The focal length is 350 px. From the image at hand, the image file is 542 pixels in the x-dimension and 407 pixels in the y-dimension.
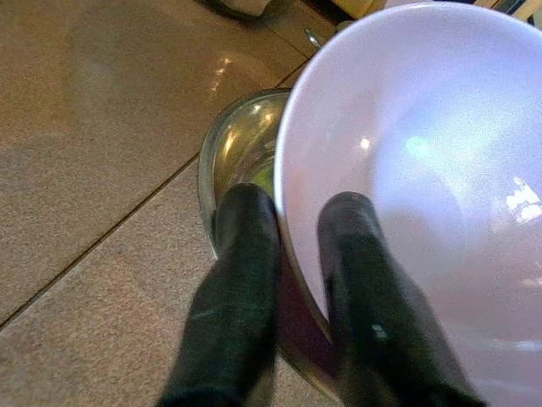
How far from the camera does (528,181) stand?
13.9cm

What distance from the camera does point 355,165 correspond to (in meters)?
0.138

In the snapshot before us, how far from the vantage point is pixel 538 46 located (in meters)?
0.123

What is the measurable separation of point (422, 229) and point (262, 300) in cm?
10.7

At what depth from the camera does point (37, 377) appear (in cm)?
9.9

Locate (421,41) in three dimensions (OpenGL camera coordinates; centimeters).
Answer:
(5.6, 6.1, -12.7)

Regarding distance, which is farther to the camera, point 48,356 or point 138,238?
point 138,238

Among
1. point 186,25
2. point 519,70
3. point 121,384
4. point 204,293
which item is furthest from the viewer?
point 186,25

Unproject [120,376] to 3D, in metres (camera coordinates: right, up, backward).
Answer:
(-0.048, -0.055, -0.108)

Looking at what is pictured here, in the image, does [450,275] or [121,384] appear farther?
[450,275]

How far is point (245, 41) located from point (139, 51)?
0.088 m

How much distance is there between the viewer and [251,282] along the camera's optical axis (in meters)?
0.064

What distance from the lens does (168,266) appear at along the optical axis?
13.4cm

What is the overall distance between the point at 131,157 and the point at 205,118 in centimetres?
5.1

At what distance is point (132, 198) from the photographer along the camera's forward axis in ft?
0.470

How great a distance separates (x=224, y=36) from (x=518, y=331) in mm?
244

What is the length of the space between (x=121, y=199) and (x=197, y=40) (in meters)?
0.141

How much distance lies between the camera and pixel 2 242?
11.4 cm

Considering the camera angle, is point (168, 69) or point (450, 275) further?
point (168, 69)

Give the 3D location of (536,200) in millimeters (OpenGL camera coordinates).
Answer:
(109, 1, -139)

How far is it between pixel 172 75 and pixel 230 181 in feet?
0.311

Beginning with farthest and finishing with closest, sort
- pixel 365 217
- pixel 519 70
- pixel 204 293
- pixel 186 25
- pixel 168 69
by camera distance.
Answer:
pixel 186 25 > pixel 168 69 > pixel 519 70 > pixel 365 217 > pixel 204 293

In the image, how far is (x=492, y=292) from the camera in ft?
0.451
